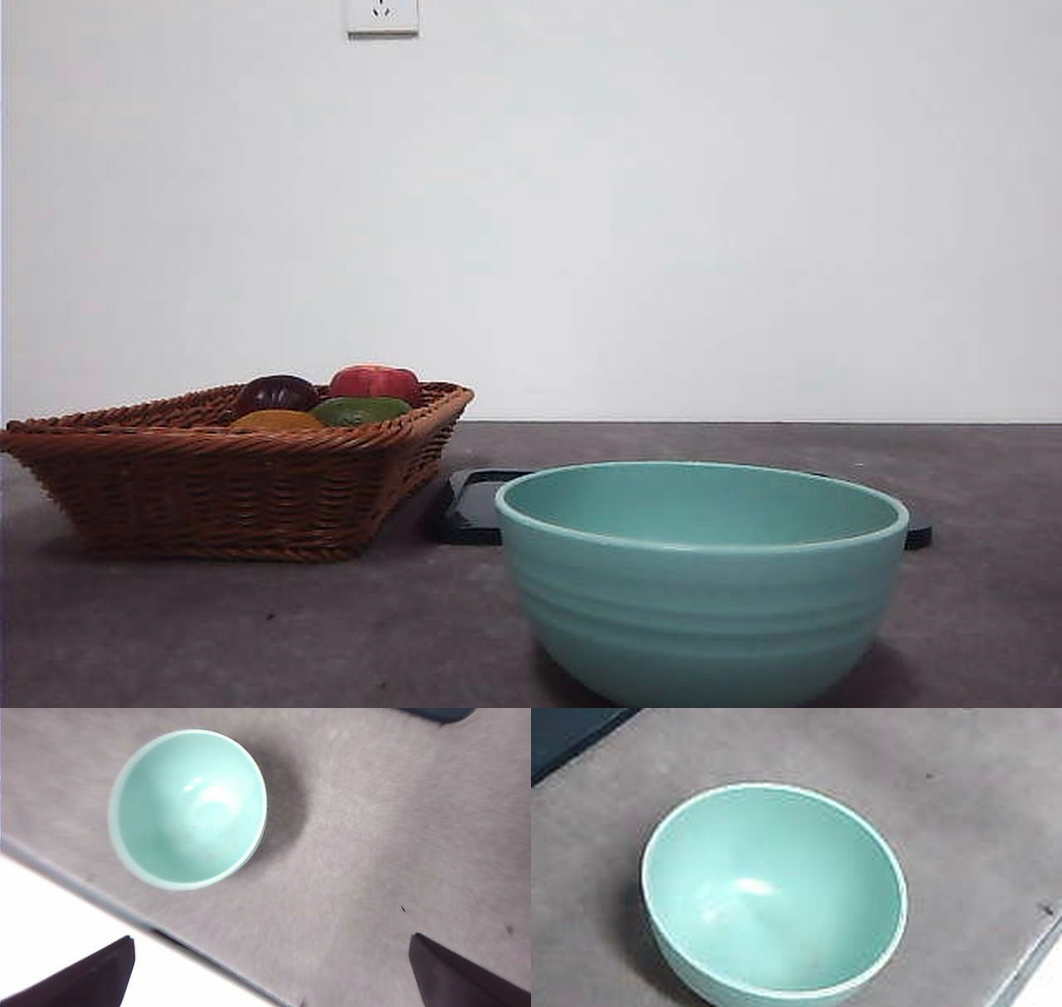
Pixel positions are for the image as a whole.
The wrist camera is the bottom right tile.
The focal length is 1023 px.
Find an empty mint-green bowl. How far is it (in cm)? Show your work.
Location: (771, 897)
Edge pixels: (642, 902), (907, 902)
Apparent size = 907 − 642 = 265 px
Real size ≈ 12.3 cm
Depth = focal length × real size ÷ apparent size = 1023 × 12.3 ÷ 265 = 47.5 cm
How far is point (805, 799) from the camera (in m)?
0.508
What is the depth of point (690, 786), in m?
0.555
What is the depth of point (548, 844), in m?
0.511
